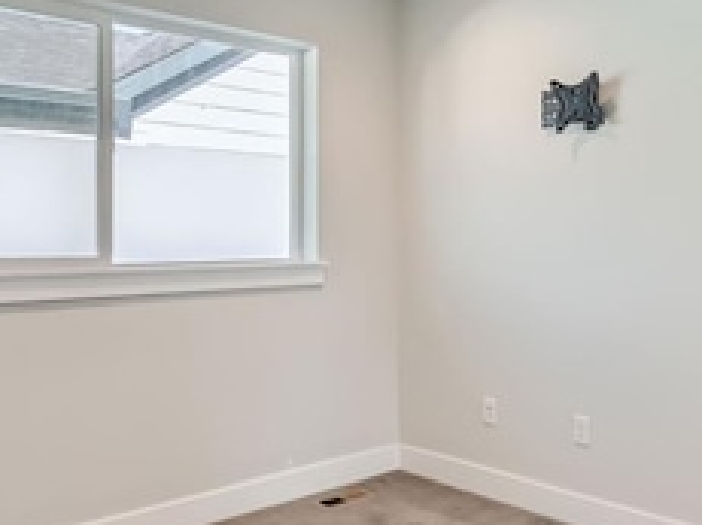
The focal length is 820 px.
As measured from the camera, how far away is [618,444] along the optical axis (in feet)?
10.4

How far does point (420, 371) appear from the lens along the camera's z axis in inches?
162

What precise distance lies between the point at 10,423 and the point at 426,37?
2457mm

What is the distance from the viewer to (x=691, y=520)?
2.90m

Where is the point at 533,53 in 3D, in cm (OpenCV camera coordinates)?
(82, -92, 346)

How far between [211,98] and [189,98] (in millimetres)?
99

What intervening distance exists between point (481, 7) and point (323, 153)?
1007mm

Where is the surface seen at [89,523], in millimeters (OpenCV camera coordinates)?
(-932, 968, 3287)

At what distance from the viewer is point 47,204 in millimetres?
3263

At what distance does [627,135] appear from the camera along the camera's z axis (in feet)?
10.1

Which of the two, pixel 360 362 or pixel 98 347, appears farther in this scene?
pixel 360 362

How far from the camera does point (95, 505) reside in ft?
10.9

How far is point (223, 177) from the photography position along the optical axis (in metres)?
3.72

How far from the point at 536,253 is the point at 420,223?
77 centimetres

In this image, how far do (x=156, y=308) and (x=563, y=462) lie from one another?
5.89ft

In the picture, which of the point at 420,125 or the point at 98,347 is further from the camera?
the point at 420,125

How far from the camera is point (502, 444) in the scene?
3681mm

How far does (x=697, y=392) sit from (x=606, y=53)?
54.5 inches

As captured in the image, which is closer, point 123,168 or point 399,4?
point 123,168

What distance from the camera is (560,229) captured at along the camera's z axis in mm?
3373

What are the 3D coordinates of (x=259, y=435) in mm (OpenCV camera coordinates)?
(-362, 757, 3736)
